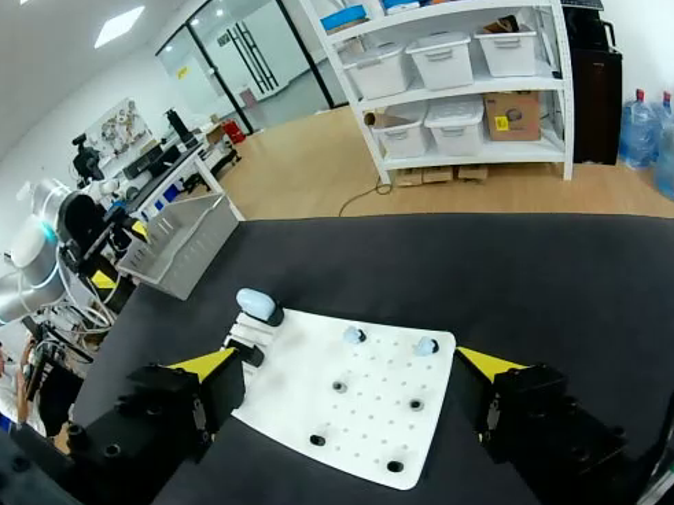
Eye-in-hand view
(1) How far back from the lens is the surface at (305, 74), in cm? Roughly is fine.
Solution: Approximately 328 centimeters.
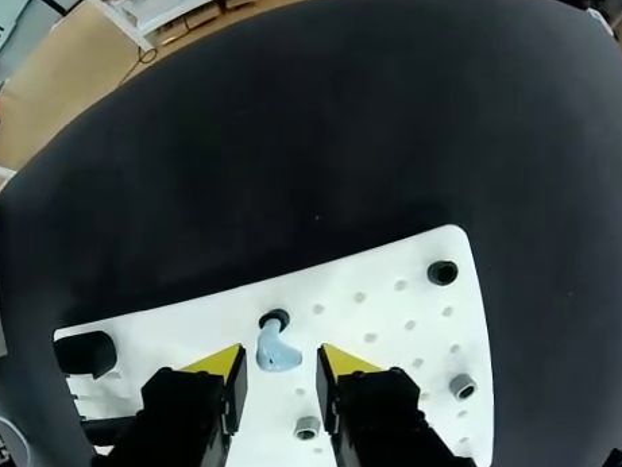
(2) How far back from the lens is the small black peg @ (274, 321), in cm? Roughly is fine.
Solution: Approximately 12 centimeters.
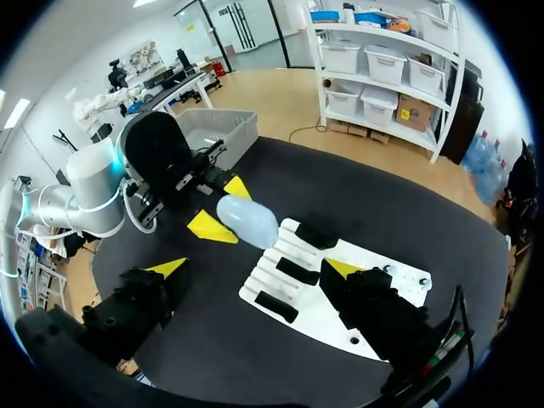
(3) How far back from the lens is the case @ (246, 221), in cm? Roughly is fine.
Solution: Approximately 13 centimeters.
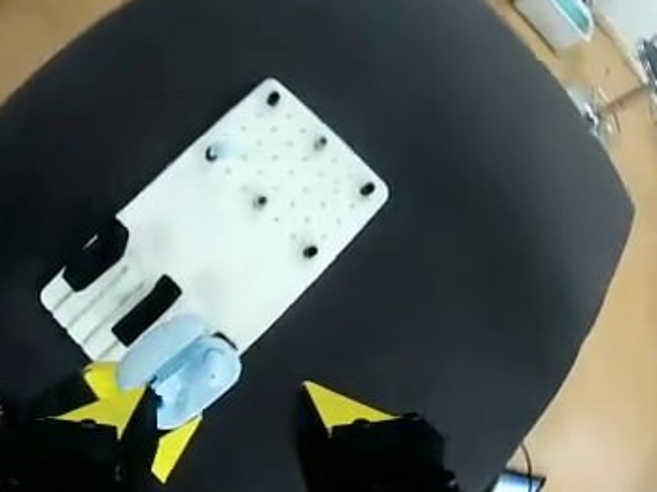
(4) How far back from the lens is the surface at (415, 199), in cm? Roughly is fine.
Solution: Approximately 40 centimeters.
